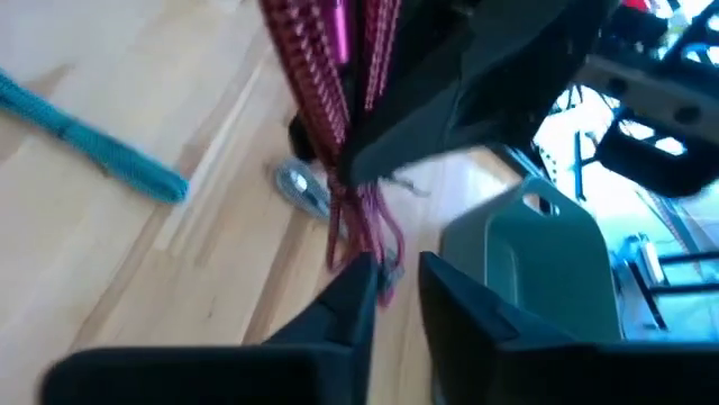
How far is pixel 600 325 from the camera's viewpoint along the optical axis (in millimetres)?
419

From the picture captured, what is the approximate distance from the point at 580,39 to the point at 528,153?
1.821ft

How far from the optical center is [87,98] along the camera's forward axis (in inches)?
10.08

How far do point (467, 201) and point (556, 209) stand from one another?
0.359 ft

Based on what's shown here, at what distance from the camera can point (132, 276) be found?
0.244 metres

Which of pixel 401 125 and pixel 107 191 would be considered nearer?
pixel 401 125

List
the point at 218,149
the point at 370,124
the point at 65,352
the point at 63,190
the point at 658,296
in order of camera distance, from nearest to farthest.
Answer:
1. the point at 370,124
2. the point at 65,352
3. the point at 63,190
4. the point at 218,149
5. the point at 658,296

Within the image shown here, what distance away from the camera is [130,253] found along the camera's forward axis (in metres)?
0.247

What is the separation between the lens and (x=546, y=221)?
45.6 centimetres

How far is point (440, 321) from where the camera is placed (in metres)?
0.083

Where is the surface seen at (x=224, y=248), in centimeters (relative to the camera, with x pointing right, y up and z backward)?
(-11.2, -3.6, -28.6)

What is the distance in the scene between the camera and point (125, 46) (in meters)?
0.282

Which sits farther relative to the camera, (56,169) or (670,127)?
(56,169)

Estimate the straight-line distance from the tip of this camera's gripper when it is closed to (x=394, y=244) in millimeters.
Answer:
288

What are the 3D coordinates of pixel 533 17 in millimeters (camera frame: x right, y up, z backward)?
(44, 48, -95)

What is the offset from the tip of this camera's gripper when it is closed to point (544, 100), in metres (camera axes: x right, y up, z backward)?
(0.047, 0.051, -0.008)

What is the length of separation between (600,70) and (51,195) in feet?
0.985

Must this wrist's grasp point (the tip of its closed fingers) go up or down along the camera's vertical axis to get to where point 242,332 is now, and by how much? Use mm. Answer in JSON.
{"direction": "down", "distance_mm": 81}

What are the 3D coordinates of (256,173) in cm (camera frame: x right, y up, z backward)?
(-9.7, 2.5, -32.1)

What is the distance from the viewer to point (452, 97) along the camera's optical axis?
0.090m

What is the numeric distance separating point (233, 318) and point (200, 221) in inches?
3.11

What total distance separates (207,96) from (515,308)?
1.033ft

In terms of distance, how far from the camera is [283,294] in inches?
12.05

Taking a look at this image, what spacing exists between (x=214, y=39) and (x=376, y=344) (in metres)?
0.322

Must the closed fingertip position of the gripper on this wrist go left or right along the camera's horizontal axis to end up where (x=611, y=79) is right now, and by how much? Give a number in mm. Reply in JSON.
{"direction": "right", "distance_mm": 66}

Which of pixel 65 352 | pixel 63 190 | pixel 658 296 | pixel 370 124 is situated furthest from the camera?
pixel 658 296
